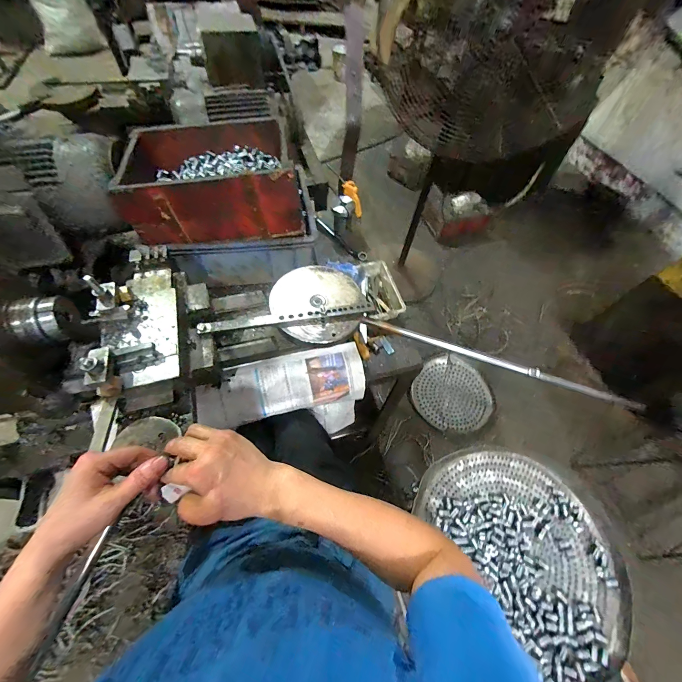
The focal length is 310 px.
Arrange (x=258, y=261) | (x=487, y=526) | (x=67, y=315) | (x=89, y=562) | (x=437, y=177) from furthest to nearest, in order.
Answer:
1. (x=437, y=177)
2. (x=258, y=261)
3. (x=487, y=526)
4. (x=67, y=315)
5. (x=89, y=562)

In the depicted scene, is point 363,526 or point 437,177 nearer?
point 363,526

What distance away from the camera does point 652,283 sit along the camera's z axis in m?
1.363

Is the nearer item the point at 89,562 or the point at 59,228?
the point at 89,562

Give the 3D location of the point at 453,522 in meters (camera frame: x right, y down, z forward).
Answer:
(0.223, 0.360, 0.609)

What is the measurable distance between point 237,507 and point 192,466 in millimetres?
59

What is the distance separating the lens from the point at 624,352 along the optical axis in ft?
4.807

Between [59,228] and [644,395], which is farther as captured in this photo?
[644,395]

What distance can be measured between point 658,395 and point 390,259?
1.361m

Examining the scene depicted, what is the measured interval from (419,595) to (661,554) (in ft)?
5.091

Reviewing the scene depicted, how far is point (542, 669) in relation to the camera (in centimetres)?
49.7

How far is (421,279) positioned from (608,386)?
107.2cm

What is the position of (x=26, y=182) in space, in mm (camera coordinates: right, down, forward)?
(-604, -304, 590)

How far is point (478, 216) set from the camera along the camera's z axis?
1.980m

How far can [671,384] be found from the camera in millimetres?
1303

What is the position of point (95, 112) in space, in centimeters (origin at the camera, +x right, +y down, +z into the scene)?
(-84.7, -78.8, 106.0)

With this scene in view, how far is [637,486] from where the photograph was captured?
1.212m

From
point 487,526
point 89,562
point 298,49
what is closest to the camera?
point 89,562

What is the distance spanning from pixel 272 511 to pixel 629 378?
5.974 feet

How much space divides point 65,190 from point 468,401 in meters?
1.549

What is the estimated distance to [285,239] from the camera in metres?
0.731

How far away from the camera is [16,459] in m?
0.590

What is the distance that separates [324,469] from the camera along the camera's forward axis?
2.106 feet
